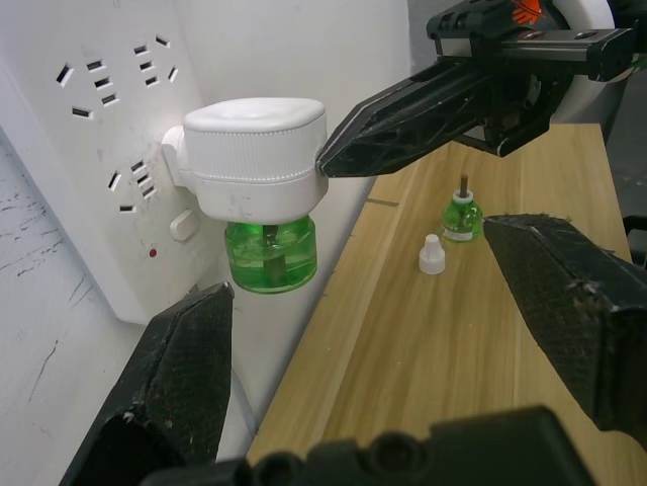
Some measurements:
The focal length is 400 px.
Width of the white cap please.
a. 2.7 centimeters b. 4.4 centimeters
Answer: a
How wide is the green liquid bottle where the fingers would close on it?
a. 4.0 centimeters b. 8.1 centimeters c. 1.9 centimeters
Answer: a
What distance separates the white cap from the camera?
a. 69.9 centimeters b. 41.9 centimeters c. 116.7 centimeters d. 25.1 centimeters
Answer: b
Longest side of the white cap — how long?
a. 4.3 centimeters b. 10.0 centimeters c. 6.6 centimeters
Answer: a
